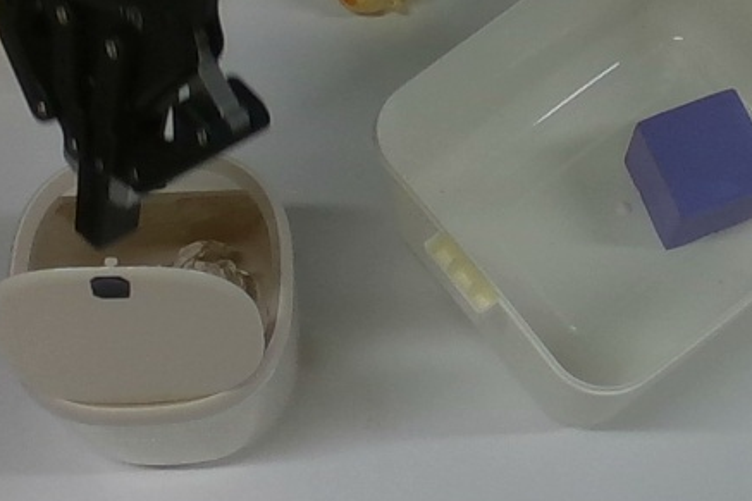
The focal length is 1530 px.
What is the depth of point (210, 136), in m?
0.52
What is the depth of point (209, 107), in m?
0.52
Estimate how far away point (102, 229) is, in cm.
58.5
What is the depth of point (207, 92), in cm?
52.1
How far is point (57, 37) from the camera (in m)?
0.54
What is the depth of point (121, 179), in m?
0.57
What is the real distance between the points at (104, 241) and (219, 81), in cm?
10.5
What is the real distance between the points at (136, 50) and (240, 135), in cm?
4.6
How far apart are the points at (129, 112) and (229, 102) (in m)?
0.05
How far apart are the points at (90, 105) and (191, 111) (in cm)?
4.1
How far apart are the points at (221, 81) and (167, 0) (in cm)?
3.8
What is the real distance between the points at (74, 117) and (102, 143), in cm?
1.5
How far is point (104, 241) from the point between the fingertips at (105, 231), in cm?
0.9
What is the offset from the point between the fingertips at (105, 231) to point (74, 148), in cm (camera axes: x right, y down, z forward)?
-0.5, -3.4, -3.0
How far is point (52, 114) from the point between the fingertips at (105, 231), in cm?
5.6
